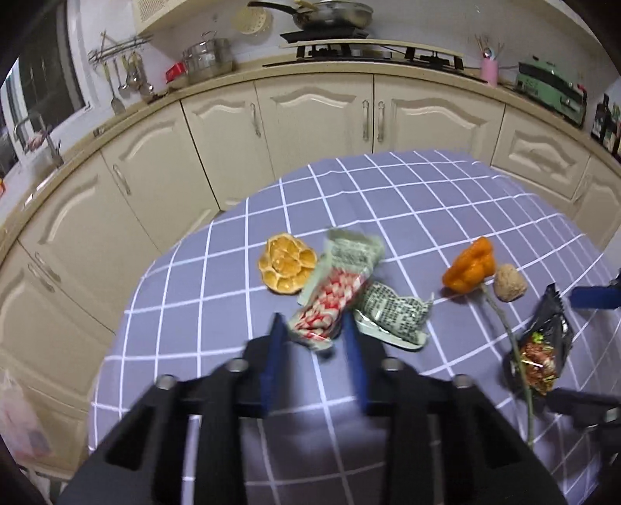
- What's the range from the camera to the point at <267, 436>? Report lengths in m.
- 0.092 m
- What's the range from the camera to the point at <257, 265>? Report lengths in m.
- 0.162 m
- What's the range from the camera to the point at <349, 175>? Report lengths in m.
- 0.222 m
- What's the range from the camera to the point at <160, 203>? Report lengths in m.
- 0.851 m
- What's the range from the camera to the point at <423, 382>? Report lengths in m.
- 0.067 m
